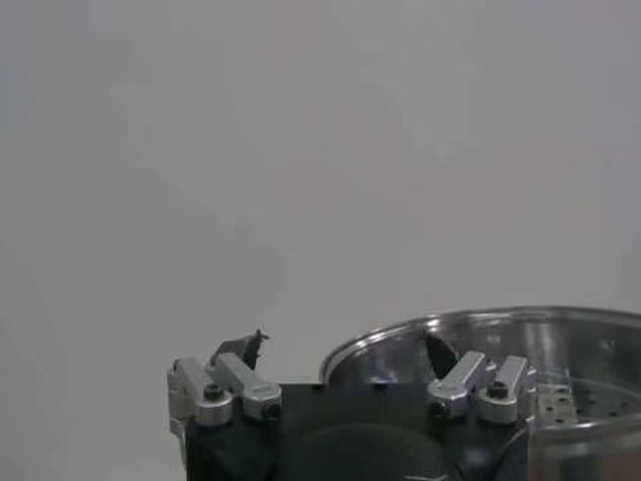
Okay, the spot at x=521, y=167 versus the spot at x=599, y=365: which one's closer to the camera? Answer in a sentence.
The spot at x=599, y=365 sits closer.
What's the range from the camera to the spot at x=297, y=307 in cm? Tell me briefly.
Looks like 66.0 centimetres.
Length of the straight line joining the spot at x=610, y=67 and the spot at x=197, y=320 in cm? Tell me briefly.
Around 75.8 centimetres.
Farther one, the spot at x=640, y=365 or the spot at x=109, y=315? Answer in a sentence.
I'd go with the spot at x=109, y=315.
Depth to the spot at x=197, y=320, please. Answer in cm. Tell me briefly.
Looks like 64.4 centimetres.
From where this photo was taken, how far away is the spot at x=610, y=67 in cm? Tell me briefly.
67.7 centimetres, roughly.
